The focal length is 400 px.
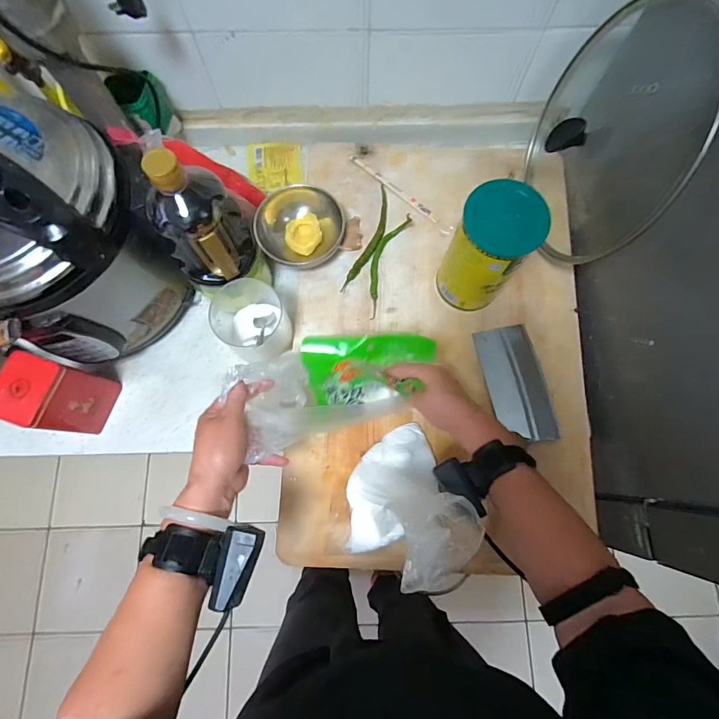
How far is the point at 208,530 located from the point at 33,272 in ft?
1.079

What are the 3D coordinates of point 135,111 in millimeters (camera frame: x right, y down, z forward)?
(-333, -367, 592)

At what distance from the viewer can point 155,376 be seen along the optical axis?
64.3 centimetres

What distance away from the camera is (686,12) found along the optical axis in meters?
0.440

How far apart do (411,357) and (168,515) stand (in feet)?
0.997

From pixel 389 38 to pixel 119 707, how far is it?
815 mm

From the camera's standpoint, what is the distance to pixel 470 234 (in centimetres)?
47.4

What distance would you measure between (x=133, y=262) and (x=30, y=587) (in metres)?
1.392

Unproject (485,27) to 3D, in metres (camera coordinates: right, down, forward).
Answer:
(0.183, -0.482, 0.579)

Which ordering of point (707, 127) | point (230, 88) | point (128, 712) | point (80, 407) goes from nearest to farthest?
point (128, 712) < point (707, 127) < point (80, 407) < point (230, 88)

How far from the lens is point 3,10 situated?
16.16 inches

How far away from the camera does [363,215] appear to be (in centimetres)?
68.2

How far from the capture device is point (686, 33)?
44.1 cm

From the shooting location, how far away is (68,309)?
1.542ft

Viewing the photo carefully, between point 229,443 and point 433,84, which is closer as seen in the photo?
point 229,443

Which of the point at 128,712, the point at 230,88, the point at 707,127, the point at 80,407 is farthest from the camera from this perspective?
the point at 230,88

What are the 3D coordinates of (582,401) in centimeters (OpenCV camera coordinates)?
(34.0, 6.4, 61.0)

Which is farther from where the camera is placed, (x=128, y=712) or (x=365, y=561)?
(x=365, y=561)

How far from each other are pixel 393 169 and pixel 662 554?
69.6 cm

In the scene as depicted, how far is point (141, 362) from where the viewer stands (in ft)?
2.108

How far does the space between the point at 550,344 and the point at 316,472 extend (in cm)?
40.5

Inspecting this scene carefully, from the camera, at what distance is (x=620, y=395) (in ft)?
1.898
